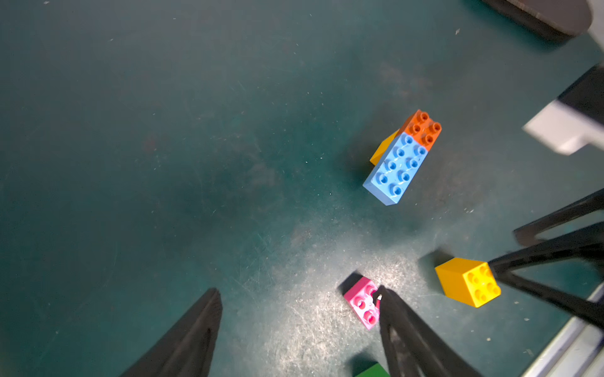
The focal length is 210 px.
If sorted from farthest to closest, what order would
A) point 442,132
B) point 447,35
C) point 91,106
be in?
point 447,35, point 442,132, point 91,106

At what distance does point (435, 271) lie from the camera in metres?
0.246

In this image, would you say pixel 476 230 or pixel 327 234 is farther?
pixel 476 230

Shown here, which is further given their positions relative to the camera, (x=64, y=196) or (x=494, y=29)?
(x=494, y=29)

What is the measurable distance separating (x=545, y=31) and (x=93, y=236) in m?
0.661

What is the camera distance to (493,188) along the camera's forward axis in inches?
10.99

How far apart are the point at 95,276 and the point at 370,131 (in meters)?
0.322

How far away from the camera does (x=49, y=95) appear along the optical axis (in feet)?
0.725

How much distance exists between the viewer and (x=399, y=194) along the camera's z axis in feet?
0.623

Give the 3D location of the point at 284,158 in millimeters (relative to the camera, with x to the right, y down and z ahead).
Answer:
(-17, -28, 244)

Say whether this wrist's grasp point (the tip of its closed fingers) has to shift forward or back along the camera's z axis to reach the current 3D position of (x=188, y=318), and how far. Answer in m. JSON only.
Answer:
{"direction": "back", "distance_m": 0.020}

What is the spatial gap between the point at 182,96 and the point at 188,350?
0.245 m

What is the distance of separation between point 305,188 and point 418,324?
176mm

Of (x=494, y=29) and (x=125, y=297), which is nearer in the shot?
(x=125, y=297)

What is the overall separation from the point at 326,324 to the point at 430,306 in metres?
0.122

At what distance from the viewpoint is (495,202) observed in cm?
27.6

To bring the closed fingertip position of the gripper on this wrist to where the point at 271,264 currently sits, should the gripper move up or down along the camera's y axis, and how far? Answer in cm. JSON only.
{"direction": "down", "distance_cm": 2.7}

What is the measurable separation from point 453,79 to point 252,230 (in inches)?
13.37

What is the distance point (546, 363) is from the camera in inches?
9.70

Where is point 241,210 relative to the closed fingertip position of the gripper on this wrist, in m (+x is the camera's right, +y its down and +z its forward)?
(-0.062, -0.024, 0.131)

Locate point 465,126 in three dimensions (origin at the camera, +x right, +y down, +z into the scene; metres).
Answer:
(0.229, -0.074, 0.291)

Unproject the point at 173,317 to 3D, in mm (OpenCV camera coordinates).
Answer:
(-118, 118, 198)

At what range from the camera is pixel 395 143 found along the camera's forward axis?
0.660ft

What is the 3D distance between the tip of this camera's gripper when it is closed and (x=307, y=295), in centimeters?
13.7

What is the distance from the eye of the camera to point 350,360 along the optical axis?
213 mm

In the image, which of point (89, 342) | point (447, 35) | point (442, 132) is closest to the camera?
point (89, 342)

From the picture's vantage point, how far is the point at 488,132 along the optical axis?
0.295 m
